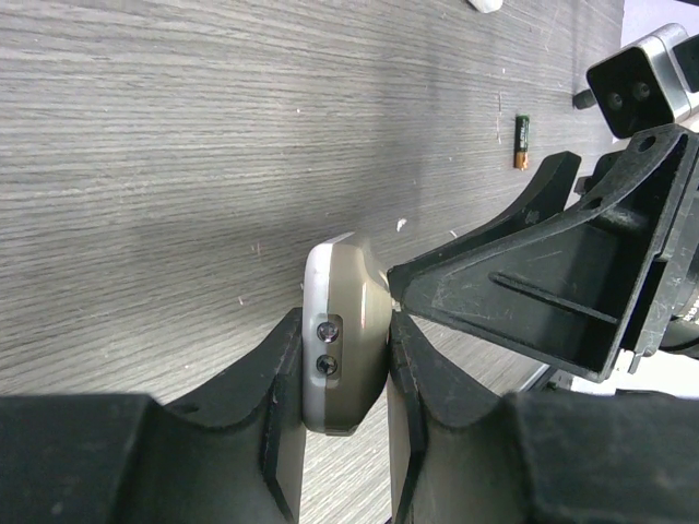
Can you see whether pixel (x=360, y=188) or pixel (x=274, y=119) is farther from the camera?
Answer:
pixel (x=360, y=188)
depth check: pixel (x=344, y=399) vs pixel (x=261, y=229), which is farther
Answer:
pixel (x=261, y=229)
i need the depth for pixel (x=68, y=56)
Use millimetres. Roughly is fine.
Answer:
around 137 mm
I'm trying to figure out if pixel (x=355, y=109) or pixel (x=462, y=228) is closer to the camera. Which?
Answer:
pixel (x=355, y=109)
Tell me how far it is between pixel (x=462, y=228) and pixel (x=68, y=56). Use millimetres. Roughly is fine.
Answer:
around 259 mm
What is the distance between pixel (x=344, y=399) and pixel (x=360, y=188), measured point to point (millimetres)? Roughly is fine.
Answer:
around 150 mm
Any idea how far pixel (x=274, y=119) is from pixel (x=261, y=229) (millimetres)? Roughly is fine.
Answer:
around 46 mm
